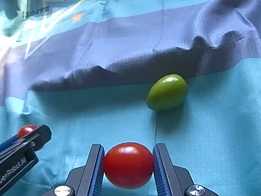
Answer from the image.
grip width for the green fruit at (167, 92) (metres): 0.046
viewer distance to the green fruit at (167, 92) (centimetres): 21.2
